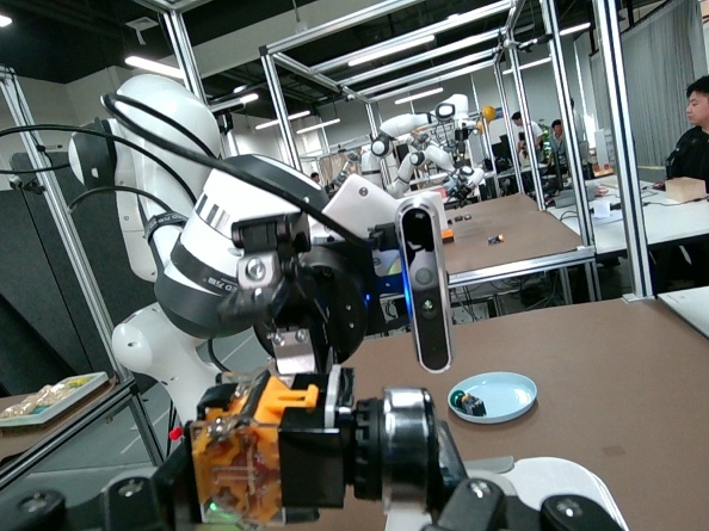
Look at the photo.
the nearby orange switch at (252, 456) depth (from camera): 5 inches
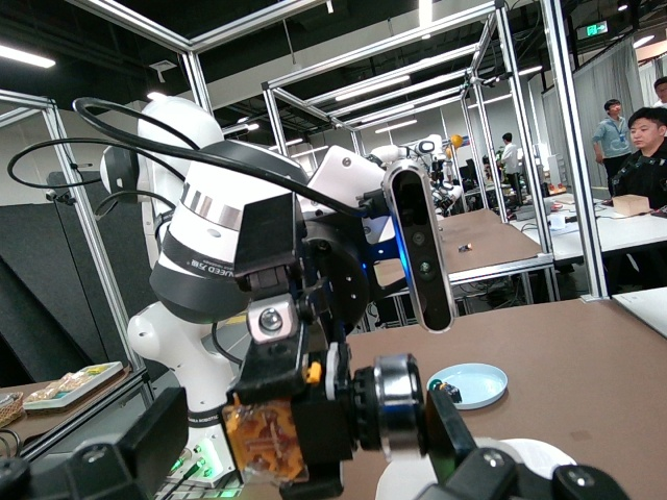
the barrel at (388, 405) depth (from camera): 6 inches
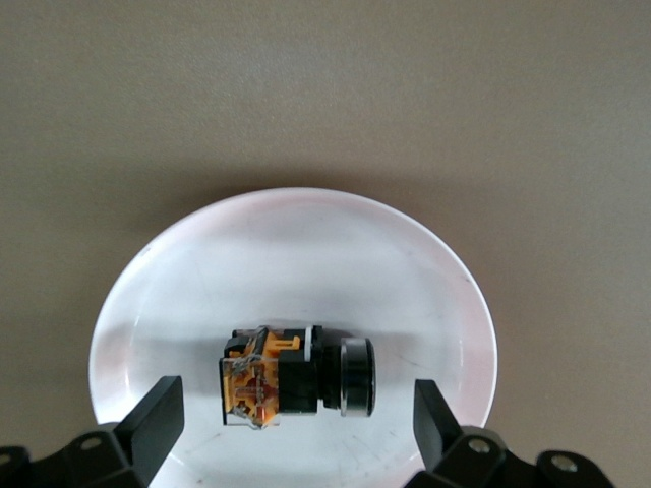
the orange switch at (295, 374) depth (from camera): 7 inches
